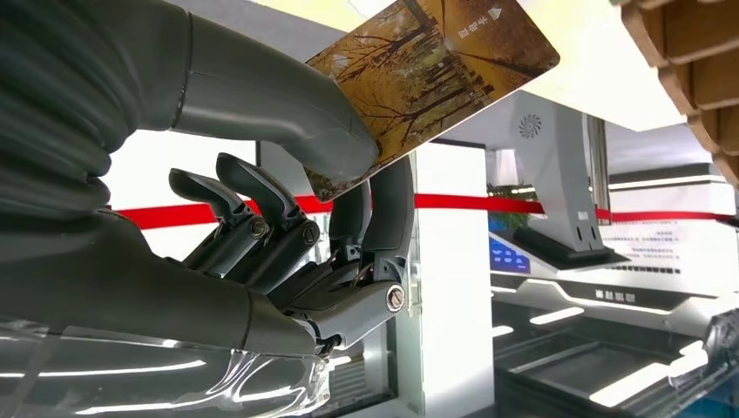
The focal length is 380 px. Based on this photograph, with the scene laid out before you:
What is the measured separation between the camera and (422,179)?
142.32 inches

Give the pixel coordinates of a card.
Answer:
[437, 73]
